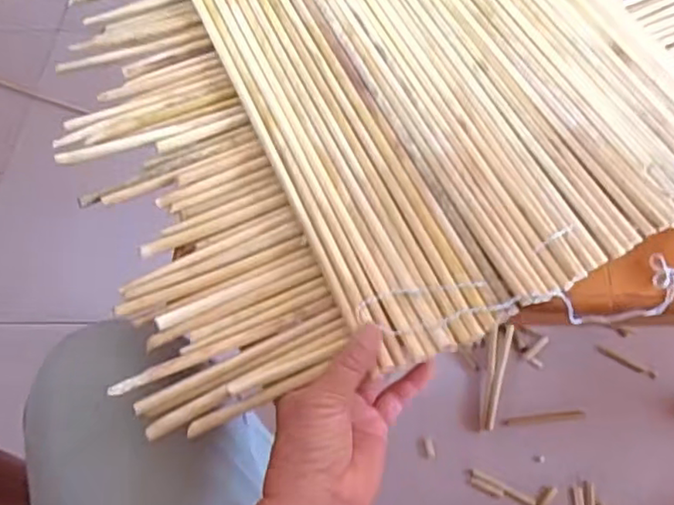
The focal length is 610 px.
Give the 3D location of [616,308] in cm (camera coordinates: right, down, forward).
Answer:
(19.9, 3.9, 42.7)

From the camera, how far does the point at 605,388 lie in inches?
33.62

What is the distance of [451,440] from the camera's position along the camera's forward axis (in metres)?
0.830

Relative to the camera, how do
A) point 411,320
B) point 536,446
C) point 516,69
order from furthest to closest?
point 536,446 > point 516,69 > point 411,320

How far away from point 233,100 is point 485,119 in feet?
0.675

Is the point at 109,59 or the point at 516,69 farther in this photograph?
the point at 109,59

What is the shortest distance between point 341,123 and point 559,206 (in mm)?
178

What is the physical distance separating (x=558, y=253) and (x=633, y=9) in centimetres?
27.1

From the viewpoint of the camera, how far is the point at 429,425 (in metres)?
0.841

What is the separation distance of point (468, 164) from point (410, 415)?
0.484 metres

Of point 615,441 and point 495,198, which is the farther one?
point 615,441

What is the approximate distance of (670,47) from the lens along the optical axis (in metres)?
0.499

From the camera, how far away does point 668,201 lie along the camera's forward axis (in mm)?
426

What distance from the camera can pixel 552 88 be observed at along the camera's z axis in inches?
19.05

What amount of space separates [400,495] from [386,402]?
44.1cm

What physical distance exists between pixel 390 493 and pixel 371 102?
538 mm

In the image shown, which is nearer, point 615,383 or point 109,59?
point 109,59

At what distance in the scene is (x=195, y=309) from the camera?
424 millimetres

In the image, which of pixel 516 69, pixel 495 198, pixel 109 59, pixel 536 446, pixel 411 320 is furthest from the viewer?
pixel 536 446

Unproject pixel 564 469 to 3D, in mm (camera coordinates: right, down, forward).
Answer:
(303, 283, 817)

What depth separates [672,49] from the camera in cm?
49.8

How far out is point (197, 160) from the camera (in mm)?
482

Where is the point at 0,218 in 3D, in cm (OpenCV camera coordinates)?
(-53.8, -5.8, 102.7)
